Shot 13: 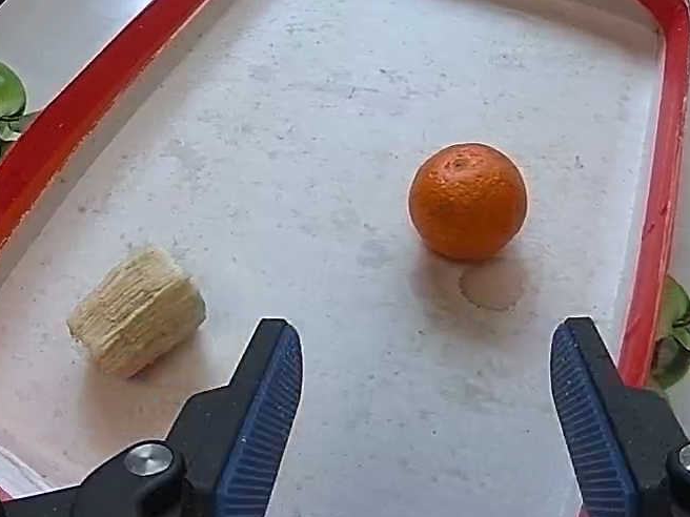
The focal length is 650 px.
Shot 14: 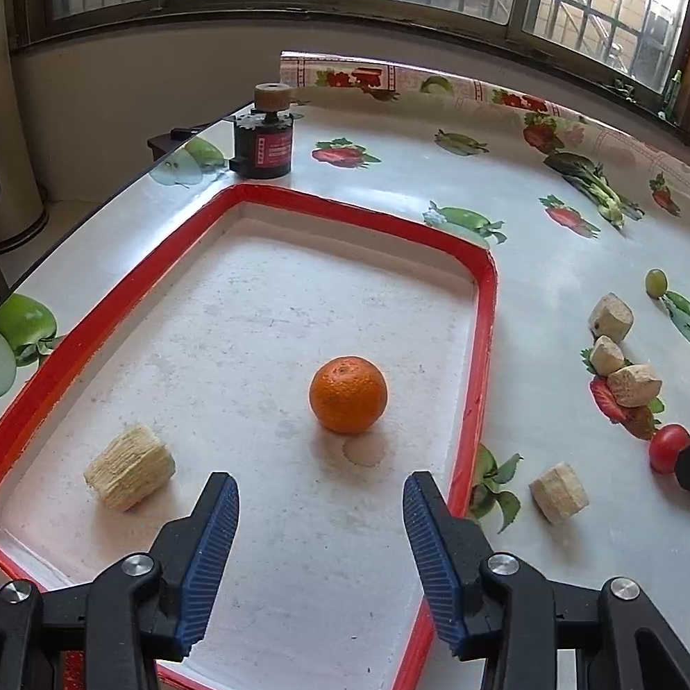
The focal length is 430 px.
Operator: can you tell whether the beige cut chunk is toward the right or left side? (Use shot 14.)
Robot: Left
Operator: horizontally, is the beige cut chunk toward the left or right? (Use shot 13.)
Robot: Left
